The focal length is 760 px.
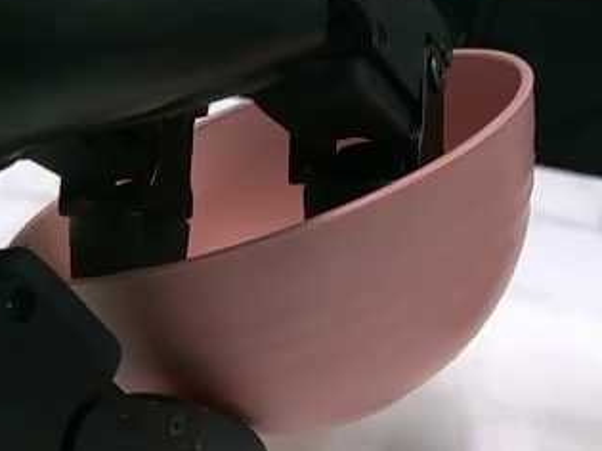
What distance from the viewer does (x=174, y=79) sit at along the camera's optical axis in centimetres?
7.6

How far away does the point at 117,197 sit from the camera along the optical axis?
14.5 centimetres

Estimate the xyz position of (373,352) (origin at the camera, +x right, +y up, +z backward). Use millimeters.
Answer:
(13, -22, -132)

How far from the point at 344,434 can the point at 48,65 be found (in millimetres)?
183

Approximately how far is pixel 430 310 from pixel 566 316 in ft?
0.655

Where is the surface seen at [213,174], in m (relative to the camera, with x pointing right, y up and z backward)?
(-0.025, 0.015, -0.223)

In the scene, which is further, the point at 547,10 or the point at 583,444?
the point at 547,10

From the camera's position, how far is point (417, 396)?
250 mm

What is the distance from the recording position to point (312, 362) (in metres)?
0.129

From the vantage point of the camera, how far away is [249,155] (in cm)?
22.6

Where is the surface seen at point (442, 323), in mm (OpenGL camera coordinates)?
(26, -18, -139)

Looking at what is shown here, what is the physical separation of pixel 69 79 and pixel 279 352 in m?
0.071

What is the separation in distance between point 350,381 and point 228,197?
10.2 cm

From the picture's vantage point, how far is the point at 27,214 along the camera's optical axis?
333mm

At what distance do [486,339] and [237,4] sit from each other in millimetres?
231

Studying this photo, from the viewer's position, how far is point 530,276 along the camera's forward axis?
34.1cm

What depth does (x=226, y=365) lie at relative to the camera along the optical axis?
12.8 centimetres

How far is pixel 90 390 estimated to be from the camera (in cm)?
10.0

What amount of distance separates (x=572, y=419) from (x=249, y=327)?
16.7cm
